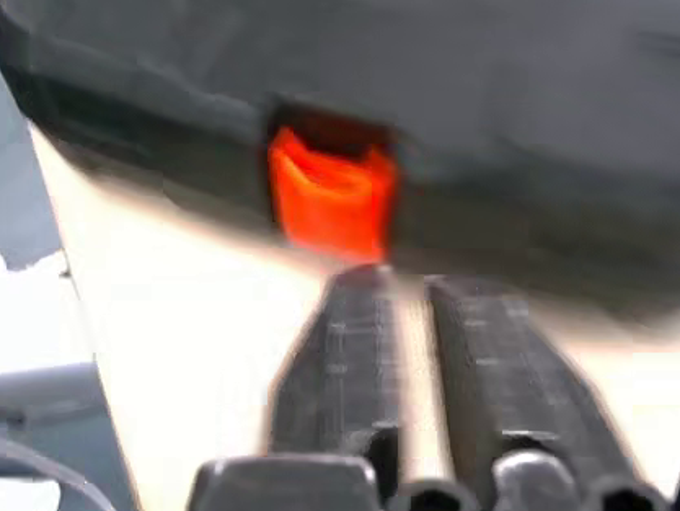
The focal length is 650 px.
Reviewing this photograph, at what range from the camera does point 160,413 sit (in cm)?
19.4

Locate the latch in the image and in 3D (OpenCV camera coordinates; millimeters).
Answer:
[330, 191], at (-2, -16, 167)

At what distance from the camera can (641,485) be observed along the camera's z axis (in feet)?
0.192

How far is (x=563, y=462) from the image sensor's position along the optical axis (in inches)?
2.60

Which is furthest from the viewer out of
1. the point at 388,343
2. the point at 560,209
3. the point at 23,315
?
the point at 23,315

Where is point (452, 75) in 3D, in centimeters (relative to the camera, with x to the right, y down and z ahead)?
(2.8, -4.4, 15.8)

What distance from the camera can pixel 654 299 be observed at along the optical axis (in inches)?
6.29

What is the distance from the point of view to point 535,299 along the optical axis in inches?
6.71

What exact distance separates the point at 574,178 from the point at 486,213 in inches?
0.85

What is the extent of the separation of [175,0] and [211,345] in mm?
103

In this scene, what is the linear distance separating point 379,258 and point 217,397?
6.6 centimetres

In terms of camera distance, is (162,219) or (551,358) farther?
(162,219)

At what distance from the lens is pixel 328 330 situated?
0.270ft

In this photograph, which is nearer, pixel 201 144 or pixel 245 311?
pixel 201 144

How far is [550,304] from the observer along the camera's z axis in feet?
0.563

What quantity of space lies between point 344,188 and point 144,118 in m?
0.060

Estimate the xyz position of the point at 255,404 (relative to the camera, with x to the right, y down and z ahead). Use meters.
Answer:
(-0.025, 0.044, 0.194)

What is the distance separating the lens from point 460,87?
0.511ft
